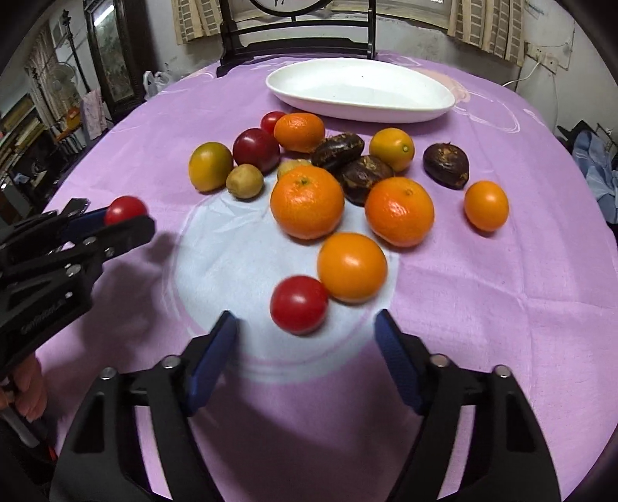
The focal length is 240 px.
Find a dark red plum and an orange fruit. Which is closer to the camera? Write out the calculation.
Dark red plum: pixel (255, 150), depth ≈ 17.3 cm
Orange fruit: pixel (351, 266), depth ≈ 11.0 cm
Comparison: 11.0 < 17.3
Closer: orange fruit
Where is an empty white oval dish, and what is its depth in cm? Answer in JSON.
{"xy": [363, 112], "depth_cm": 19.2}
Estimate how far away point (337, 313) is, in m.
0.125
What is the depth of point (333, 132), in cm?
22.1
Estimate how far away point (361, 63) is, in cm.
31.4
